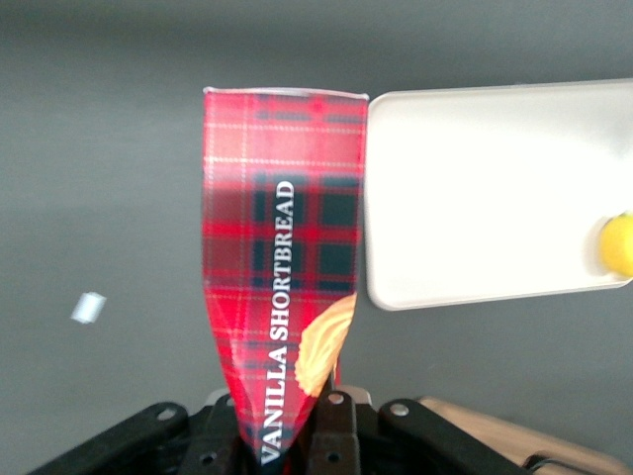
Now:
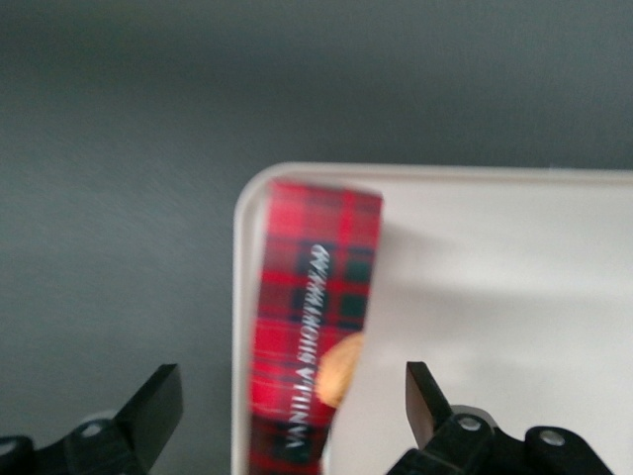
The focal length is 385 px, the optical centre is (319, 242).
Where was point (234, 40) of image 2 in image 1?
[349, 26]
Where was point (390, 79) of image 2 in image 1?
[430, 43]
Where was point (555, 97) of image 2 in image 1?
[515, 47]
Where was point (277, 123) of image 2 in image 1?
[374, 71]
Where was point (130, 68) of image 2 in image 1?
[295, 46]
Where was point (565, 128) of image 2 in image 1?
[519, 63]
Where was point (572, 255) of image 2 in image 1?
[522, 131]
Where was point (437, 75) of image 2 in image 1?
[454, 39]
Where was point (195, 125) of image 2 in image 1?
[331, 75]
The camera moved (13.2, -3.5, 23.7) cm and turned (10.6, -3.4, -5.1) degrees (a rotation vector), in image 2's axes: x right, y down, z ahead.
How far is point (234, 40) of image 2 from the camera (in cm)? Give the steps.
Match in image 1: (349, 26)
Lens distortion: small
Corrected for the turn = (349, 26) rotated by (-10.6, 3.4, 5.1) degrees = (384, 115)
Shift in x = 384 - 234 = 150 px
Pixels from centre = 384 - 319 = 65 px
Depth = (focal length * move right - pixels from centre * move ahead) / shift = (385 * 13.2 - 65 * 23.7) / 150 = (5082 - 1540.5) / 150 = 3541.5 / 150 = 23.6 cm
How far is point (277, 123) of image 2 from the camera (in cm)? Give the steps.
Match in image 1: (374, 71)
Lens distortion: small
Corrected for the turn = (374, 71) rotated by (-10.6, 3.4, 5.1) degrees = (405, 155)
Shift in x = 405 - 277 = 128 px
Pixels from centre = 405 - 319 = 86 px
Depth = (focal length * move right - pixels from centre * move ahead) / shift = (385 * 13.2 - 86 * 23.7) / 128 = (5082 - 2038.2) / 128 = 3043.8 / 128 = 23.8 cm
